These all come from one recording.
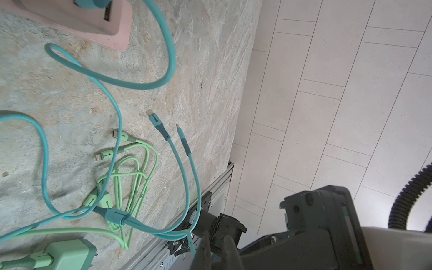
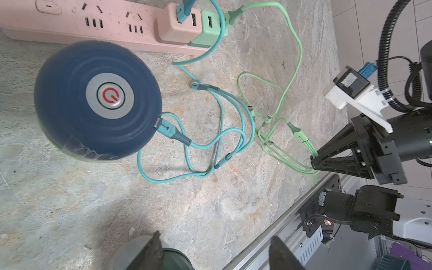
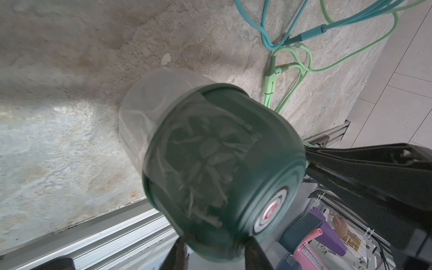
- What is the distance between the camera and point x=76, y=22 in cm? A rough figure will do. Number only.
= 10
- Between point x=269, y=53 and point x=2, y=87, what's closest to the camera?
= point x=2, y=87
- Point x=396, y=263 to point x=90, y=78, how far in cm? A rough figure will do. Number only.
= 24
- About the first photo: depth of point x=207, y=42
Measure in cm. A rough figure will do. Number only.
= 38
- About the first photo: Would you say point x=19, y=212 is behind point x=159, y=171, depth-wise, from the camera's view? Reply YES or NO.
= NO.
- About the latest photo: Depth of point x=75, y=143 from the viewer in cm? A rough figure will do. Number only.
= 13
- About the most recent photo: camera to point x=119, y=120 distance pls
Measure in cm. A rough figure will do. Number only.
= 14
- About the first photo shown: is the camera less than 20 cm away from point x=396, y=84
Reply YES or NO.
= NO.
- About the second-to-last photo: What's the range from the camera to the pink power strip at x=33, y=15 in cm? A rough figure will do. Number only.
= 17
